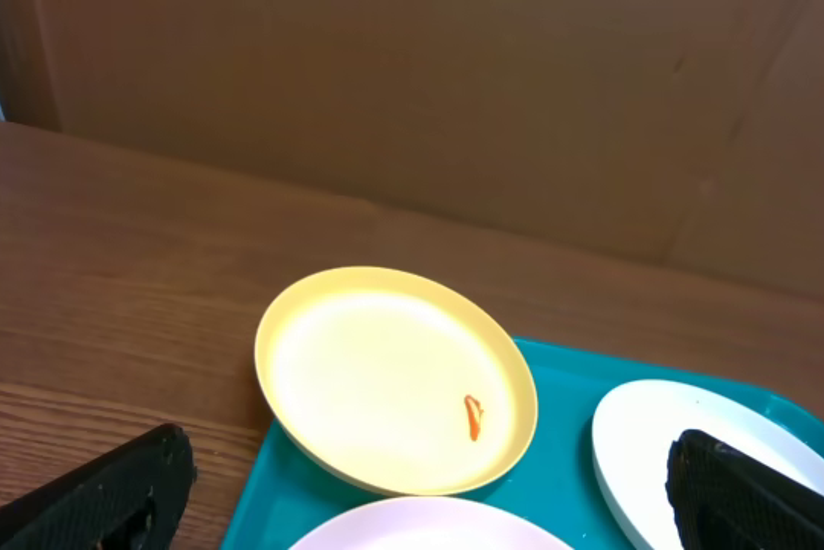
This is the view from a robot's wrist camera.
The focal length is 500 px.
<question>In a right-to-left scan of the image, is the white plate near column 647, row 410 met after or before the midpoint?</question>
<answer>before</answer>
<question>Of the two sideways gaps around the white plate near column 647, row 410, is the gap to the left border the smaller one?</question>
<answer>no</answer>
